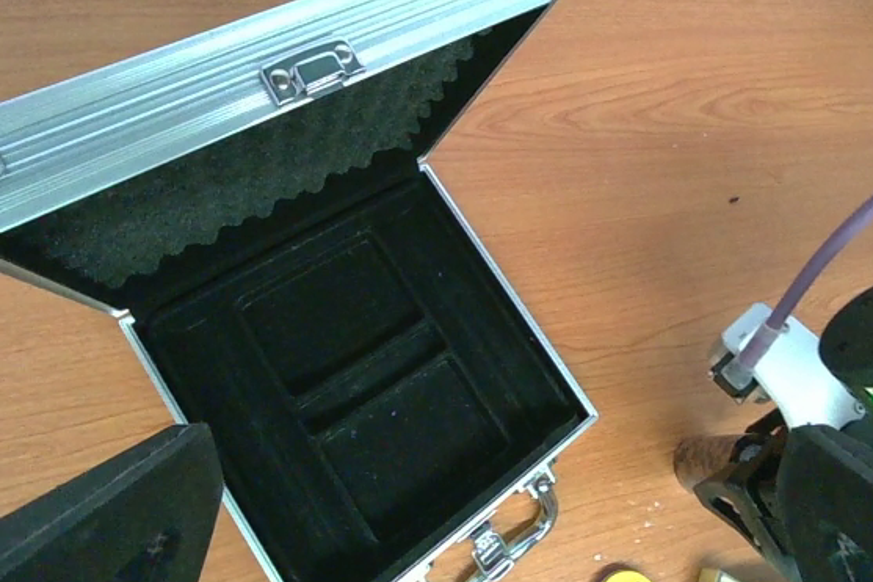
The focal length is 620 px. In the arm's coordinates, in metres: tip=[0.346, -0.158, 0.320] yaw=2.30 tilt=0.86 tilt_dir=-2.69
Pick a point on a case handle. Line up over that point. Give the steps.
Case handle: at (496, 556)
Spot straight below the gripper: (349, 479)
Offset right in the picture ≈ 0.089 m
Offset up in the picture ≈ -0.042 m
Picture right, in the arm's axes = (cos(yaw), sin(yaw)) = (cos(2.30), sin(2.30)) = (-0.666, 0.746)
Picture up, in the arm's axes = (-sin(yaw), cos(yaw)) = (-0.746, -0.666)
Move = offset right × picture right + offset up × picture up = 0.089 × (-0.666, 0.746) + (-0.042) × (-0.746, -0.666) = (-0.028, 0.094) m
Target = tip + move = (0.346, -0.158) + (-0.028, 0.094) = (0.318, -0.064) m
Distance to move = √((-0.028)² + 0.094²) = 0.098 m
Lined up before moving (within 0.02 m)? 0.098 ≥ 0.02, so no
